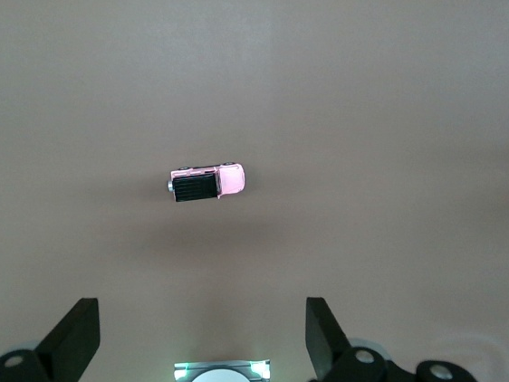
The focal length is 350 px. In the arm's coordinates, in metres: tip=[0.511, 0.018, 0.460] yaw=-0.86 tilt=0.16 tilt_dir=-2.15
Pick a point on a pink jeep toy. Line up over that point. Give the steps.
Pink jeep toy: at (207, 183)
Spot straight below the gripper: (207, 142)
Offset right in the picture ~ -0.001 m
Offset up in the picture ~ -0.061 m
Picture right, in the arm's axes = (cos(yaw), sin(yaw)) = (cos(-0.86), sin(-0.86)) = (0.652, -0.758)
Picture up, in the arm's axes = (-sin(yaw), cos(yaw)) = (0.758, 0.652)
Move = offset right * picture right + offset up * picture up = -0.001 * (0.652, -0.758) + (-0.061) * (0.758, 0.652) = (-0.047, -0.039) m
Target = tip + move = (0.511, 0.018) + (-0.047, -0.039) = (0.464, -0.021) m
Length of the move = sqrt((-0.047)**2 + (-0.039)**2) = 0.061 m
Lined up already (within 0.02 m)? 0.061 >= 0.02, so no
